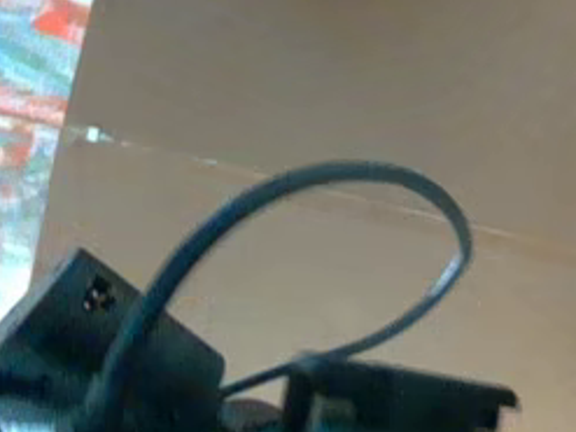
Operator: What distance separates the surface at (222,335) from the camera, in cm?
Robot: 100.1 cm.
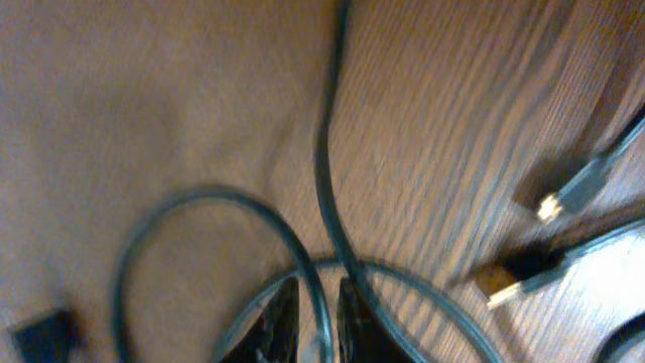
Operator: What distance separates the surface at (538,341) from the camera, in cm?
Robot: 12.8 cm.
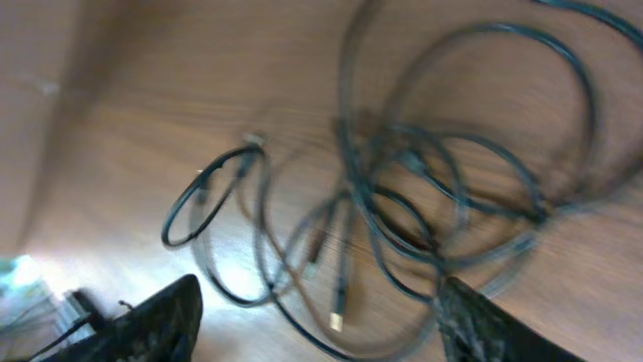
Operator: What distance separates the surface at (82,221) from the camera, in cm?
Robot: 58.3 cm.
